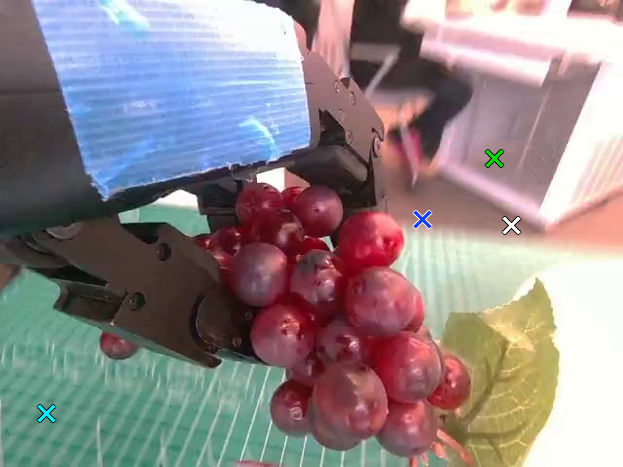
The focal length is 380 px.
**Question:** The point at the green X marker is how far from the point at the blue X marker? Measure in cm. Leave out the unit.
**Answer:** 46

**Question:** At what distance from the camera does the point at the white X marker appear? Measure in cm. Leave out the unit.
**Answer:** 156

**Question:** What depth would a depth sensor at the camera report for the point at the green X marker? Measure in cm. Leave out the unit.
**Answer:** 168

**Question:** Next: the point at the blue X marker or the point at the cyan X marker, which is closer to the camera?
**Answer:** point at the cyan X marker

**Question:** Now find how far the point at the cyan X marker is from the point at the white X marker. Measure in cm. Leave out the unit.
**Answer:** 167

